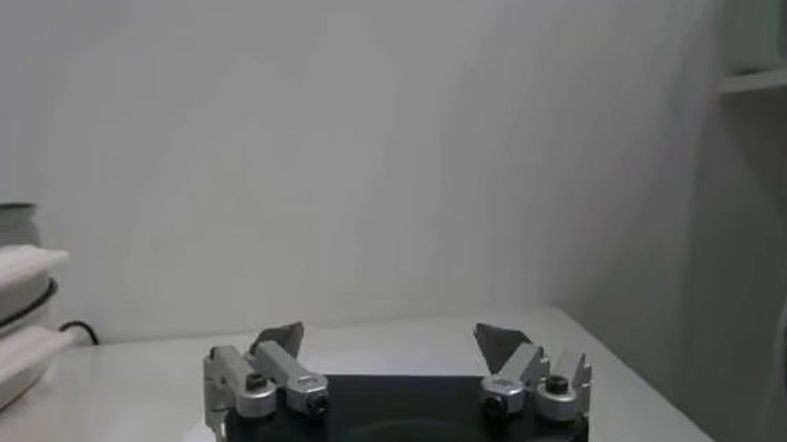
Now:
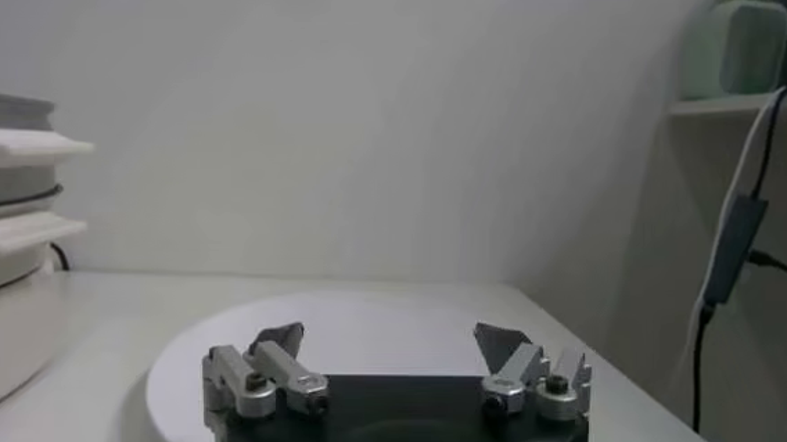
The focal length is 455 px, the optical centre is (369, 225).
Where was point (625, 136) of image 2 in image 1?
[668, 127]
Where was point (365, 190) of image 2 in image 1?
[382, 227]
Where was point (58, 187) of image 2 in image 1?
[52, 288]
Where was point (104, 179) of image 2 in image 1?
[119, 251]
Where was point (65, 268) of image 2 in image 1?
[95, 342]
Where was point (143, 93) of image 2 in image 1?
[143, 160]
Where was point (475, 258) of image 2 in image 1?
[513, 283]
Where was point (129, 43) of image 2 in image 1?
[123, 113]
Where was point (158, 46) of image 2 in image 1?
[151, 111]
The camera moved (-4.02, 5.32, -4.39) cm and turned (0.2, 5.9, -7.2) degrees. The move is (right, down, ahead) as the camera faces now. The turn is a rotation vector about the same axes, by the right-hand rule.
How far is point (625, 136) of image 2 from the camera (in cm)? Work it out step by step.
Same point in image 1: (668, 127)
Lens distortion: small
With the camera's turn undone = (668, 127) rotated by (-0.2, -5.9, 7.2) degrees = (614, 168)
Disparity in y = 168 - 136 = 32 px
Pixels from centre = 168 - 225 = -57 px
Depth = (focal length · move down - pixels from centre · move ahead) / disparity = (455 · 5.32 - (-57) · (-4.39)) / 32 = (2420.6 - 250.23) / 32 = 2170.37 / 32 = 67.8 cm
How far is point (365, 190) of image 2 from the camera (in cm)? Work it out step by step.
Same point in image 1: (382, 227)
Lens distortion: small
With the camera's turn undone = (382, 227) rotated by (-0.2, -5.9, 7.2) degrees = (335, 227)
Disparity in y = 227 - 190 = 37 px
Pixels from centre = 227 - 225 = 2 px
Depth = (focal length · move down - pixels from centre · move ahead) / disparity = (455 · 5.32 - 2 · (-4.39)) / 37 = (2420.6 - (-8.78)) / 37 = 2429.38 / 37 = 65.7 cm
